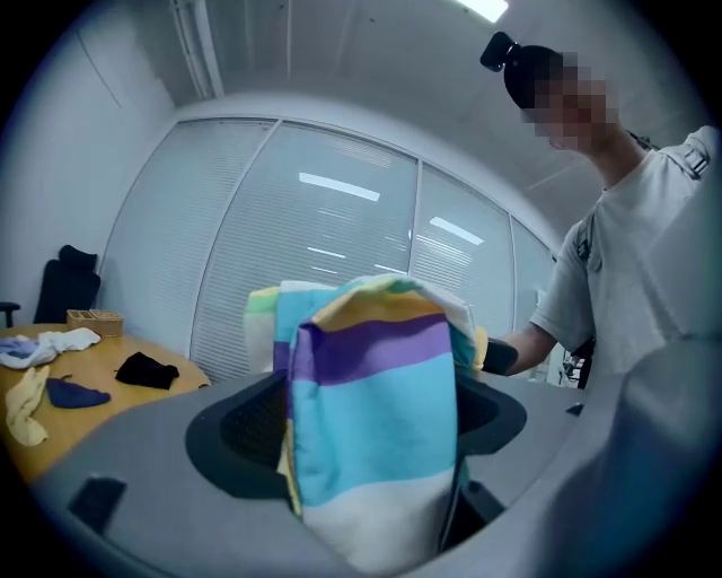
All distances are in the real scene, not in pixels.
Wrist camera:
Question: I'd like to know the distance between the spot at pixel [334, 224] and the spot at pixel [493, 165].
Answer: 82.5 in.

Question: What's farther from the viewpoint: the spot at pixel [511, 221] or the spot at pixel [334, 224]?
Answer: The spot at pixel [511, 221].

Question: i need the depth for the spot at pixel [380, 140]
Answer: 41.1 in.

